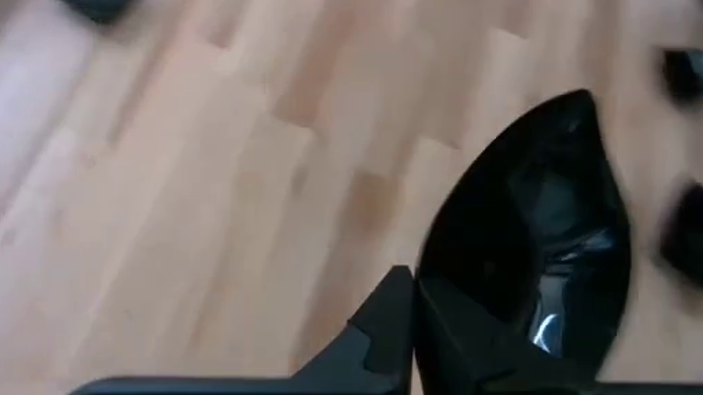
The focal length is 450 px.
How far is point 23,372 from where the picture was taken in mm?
293

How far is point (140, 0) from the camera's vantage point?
396 mm

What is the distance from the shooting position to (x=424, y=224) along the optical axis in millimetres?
361

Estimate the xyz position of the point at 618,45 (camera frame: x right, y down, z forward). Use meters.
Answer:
(0.283, -0.160, 0.455)

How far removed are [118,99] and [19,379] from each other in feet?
0.686

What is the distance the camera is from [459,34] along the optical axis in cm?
43.1

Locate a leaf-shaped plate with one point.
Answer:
(540, 257)

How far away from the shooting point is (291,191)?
1.170ft

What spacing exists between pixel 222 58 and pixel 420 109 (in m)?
0.175

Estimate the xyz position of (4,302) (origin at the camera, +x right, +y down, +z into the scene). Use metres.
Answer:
(-0.231, 0.070, 0.306)

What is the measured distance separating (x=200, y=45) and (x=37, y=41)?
123mm

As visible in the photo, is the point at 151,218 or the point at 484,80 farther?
the point at 484,80

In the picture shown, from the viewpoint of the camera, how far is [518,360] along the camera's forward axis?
6.1 cm

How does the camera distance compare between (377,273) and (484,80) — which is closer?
(377,273)

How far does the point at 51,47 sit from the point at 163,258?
198mm

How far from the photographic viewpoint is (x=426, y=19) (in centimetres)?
43.1

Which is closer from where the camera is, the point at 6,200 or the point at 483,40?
the point at 6,200

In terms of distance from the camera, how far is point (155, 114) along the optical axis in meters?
0.363
